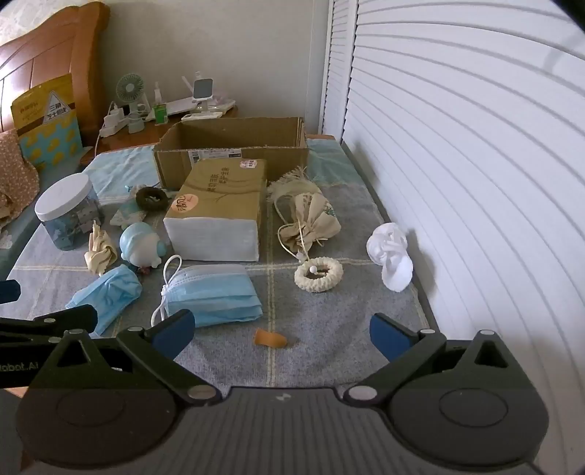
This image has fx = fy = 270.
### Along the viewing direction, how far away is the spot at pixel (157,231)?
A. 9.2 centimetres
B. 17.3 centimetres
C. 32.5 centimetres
C. 32.5 centimetres

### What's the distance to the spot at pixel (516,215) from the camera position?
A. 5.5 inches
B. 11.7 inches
A. 5.5 inches

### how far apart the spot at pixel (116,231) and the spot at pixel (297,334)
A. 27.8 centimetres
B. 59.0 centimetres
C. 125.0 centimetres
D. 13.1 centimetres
A. 27.8 centimetres

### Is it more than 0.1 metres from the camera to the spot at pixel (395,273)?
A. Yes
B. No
A. Yes

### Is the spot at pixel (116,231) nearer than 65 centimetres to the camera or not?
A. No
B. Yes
B. Yes

